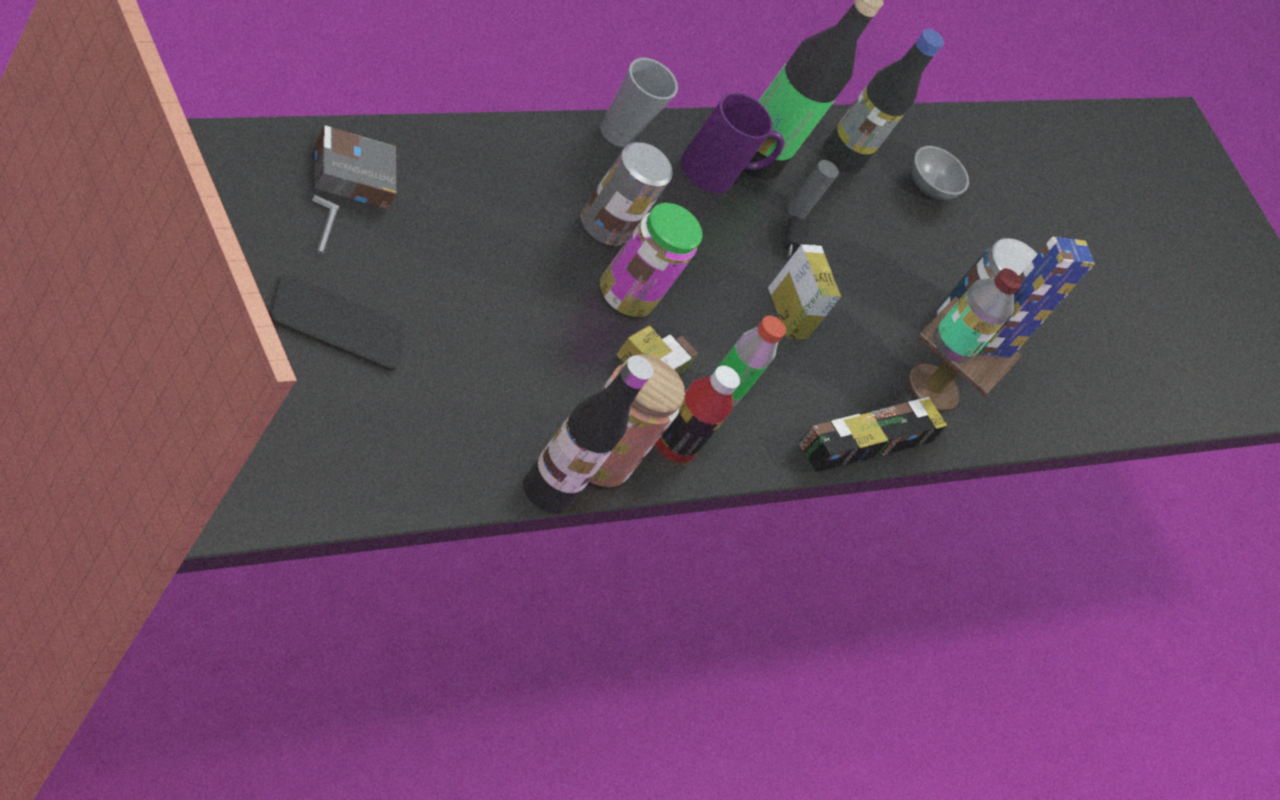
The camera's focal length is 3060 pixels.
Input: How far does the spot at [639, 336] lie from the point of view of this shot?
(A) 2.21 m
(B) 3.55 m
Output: B
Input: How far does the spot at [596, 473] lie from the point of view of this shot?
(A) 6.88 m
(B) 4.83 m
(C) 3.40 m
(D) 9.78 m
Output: C
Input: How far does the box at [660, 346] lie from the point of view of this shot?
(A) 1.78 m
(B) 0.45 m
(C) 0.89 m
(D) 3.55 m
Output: D
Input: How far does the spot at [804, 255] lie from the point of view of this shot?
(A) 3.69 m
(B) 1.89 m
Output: A
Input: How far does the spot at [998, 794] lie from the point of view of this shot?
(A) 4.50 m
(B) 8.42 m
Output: A
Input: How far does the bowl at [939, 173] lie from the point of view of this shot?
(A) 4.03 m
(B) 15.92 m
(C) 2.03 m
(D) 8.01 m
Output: A
